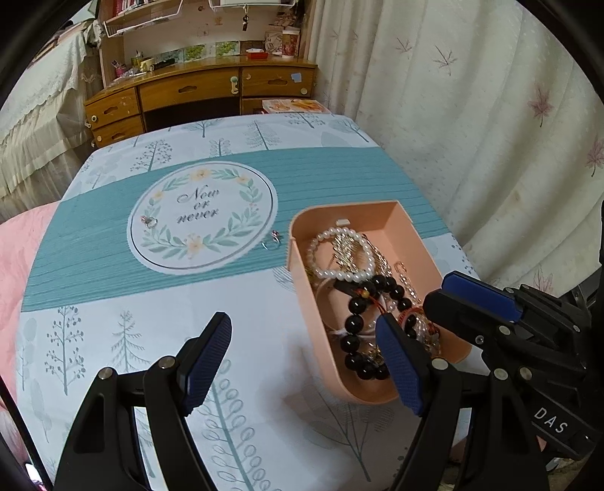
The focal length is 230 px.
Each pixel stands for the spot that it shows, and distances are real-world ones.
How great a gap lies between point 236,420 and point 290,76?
1.174 meters

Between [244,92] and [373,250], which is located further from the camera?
[244,92]

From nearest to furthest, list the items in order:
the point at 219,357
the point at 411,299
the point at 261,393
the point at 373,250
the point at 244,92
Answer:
the point at 219,357
the point at 261,393
the point at 411,299
the point at 373,250
the point at 244,92

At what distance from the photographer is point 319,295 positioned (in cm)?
20.8

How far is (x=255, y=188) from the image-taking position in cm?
29.9

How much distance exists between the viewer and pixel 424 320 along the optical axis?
0.199 metres

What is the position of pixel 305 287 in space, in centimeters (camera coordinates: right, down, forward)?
(0.4, 2.3, 17.5)

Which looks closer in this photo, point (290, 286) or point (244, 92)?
point (290, 286)

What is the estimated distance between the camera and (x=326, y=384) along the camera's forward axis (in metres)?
0.166

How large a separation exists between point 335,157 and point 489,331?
357 millimetres

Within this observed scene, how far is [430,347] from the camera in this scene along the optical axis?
18.0cm

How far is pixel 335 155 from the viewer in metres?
0.374

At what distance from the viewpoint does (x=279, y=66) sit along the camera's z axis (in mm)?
780

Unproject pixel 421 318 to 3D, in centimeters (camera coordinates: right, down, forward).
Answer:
(11.8, 6.1, 19.9)

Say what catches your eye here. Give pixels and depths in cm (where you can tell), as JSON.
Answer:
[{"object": "tree-print tablecloth", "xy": [113, 358], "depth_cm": 15.0}, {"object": "printed wreath circle", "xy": [204, 215], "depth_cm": 26.2}, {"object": "ring", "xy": [275, 242]}]

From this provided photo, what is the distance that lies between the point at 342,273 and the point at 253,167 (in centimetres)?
22.7

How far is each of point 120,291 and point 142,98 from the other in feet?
3.546

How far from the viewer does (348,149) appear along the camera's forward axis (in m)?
0.395
